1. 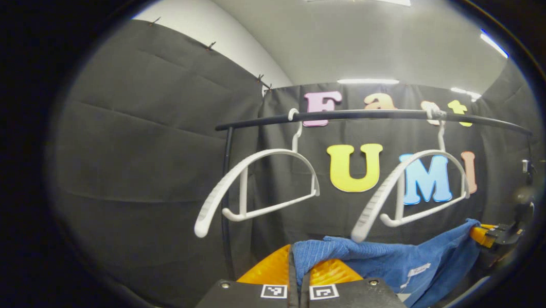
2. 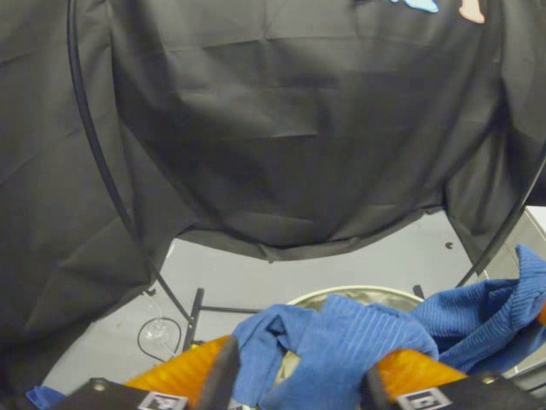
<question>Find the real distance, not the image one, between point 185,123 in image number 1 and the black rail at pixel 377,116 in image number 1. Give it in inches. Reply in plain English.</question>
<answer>Approximately 33.9 in.</answer>
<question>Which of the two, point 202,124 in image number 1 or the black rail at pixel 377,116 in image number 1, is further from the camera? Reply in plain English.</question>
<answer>Point 202,124 in image number 1.</answer>
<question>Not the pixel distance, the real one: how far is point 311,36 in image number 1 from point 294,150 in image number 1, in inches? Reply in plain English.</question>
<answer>About 94.9 in, straight-line.</answer>
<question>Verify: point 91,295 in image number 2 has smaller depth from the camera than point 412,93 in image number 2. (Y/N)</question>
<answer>N.</answer>
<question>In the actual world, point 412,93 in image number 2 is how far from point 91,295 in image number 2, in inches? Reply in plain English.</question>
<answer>They're about 58.3 in apart.</answer>
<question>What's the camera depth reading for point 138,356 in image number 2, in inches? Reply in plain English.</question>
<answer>Maybe 35.0 in.</answer>
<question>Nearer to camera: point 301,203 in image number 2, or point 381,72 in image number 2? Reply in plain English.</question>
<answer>Point 381,72 in image number 2 is the nearer one.</answer>
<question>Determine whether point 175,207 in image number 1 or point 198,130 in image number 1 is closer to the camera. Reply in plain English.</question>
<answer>Looks like point 175,207 in image number 1.</answer>
